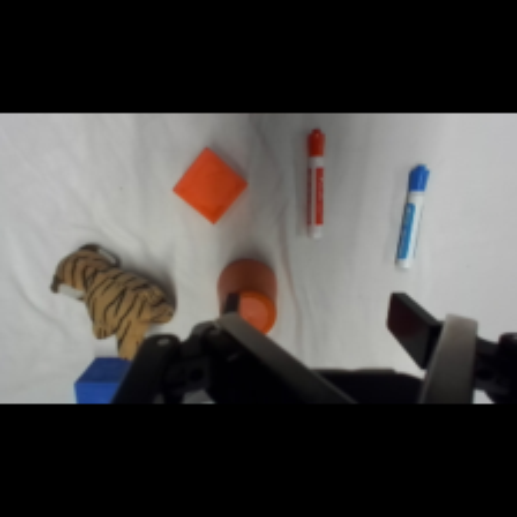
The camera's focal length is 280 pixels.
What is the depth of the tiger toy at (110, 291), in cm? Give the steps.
Actual size: about 11.5 cm
Endpoints: (72, 253), (147, 328)
Size in pixels = sqrt((147 - 72)^2 + (328 - 253)^2) = 106 px
Depth = focal length * actual size / size in pixels = 280 * 11.5 / 106 = 30.4 cm
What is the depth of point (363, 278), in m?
0.370
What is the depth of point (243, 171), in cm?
32.7
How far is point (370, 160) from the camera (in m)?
0.336
